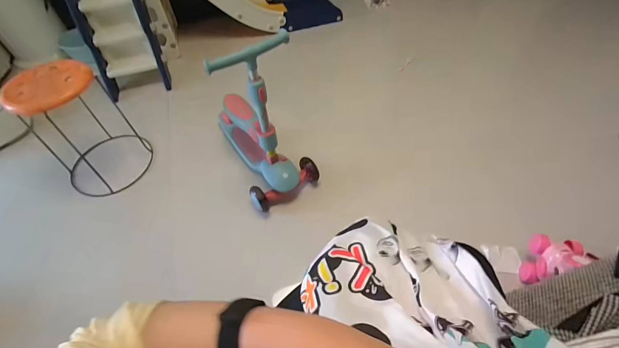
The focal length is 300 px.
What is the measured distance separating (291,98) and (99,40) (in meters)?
1.042

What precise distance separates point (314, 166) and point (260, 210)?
0.877 ft

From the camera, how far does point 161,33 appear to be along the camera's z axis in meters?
1.560

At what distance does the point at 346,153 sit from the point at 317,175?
0.487 ft

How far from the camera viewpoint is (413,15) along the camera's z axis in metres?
2.020

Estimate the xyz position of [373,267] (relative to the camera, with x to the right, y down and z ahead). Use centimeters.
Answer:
(10.4, 15.3, 49.9)

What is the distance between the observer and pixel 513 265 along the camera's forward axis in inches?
38.59

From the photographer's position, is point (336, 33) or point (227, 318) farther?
point (336, 33)

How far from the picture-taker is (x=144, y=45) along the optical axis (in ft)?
5.397

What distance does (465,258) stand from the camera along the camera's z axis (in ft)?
1.570

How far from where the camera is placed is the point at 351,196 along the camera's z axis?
47.60 inches

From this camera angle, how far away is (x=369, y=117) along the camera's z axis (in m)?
1.214

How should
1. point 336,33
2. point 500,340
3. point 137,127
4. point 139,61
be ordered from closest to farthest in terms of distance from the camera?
point 500,340 < point 336,33 < point 137,127 < point 139,61

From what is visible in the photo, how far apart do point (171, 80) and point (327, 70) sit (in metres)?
0.903

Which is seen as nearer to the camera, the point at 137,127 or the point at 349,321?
the point at 349,321

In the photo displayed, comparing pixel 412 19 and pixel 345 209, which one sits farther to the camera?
pixel 412 19

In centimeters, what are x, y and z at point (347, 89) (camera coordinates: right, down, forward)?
(14.6, -32.8, 118.6)

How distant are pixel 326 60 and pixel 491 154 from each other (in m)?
0.671

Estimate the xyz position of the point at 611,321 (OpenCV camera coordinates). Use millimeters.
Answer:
(401, 196, 416)

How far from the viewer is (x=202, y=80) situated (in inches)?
56.65

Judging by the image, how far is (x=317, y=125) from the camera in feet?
3.890

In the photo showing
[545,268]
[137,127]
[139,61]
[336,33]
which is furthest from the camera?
[139,61]

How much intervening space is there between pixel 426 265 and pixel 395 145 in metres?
0.749
